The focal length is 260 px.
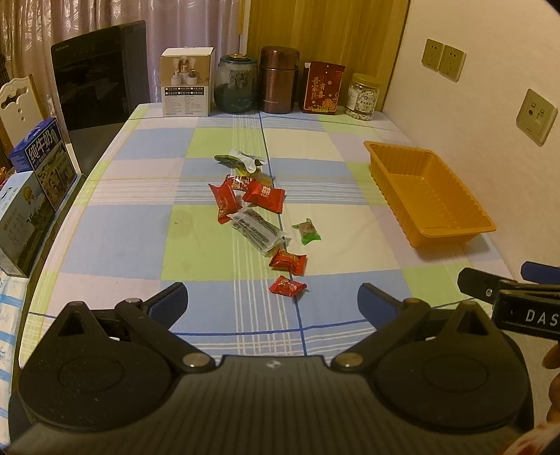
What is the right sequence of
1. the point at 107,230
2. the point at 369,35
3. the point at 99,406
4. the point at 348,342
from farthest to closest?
1. the point at 369,35
2. the point at 107,230
3. the point at 348,342
4. the point at 99,406

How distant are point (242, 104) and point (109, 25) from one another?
1.259 m

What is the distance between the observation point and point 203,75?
0.581 metres

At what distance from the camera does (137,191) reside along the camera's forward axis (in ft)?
1.418

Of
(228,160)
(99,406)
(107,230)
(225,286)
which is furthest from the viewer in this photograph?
(228,160)

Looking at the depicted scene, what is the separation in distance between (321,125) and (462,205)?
43.1 centimetres

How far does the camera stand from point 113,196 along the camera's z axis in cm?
41.6

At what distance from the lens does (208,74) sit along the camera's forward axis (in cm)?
58.2

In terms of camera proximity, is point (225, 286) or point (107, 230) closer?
point (225, 286)

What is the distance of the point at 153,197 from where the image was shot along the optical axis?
16.81 inches

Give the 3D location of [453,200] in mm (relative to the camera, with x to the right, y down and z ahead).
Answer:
(393, -46, 470)

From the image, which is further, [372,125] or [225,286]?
[372,125]

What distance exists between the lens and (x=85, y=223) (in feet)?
1.200

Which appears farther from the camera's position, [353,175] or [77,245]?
[353,175]

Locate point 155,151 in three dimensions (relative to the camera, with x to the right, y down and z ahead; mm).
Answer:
(-259, -156, 529)

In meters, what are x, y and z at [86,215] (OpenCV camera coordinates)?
(-0.325, -0.010, 0.377)

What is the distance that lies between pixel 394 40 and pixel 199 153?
738 millimetres

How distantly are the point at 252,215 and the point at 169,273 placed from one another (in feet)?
0.488

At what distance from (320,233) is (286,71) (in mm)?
490

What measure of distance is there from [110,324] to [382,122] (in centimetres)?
89.8

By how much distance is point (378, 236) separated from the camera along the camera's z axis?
413 millimetres

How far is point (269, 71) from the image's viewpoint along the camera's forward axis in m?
0.639

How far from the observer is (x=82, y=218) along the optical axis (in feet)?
1.215
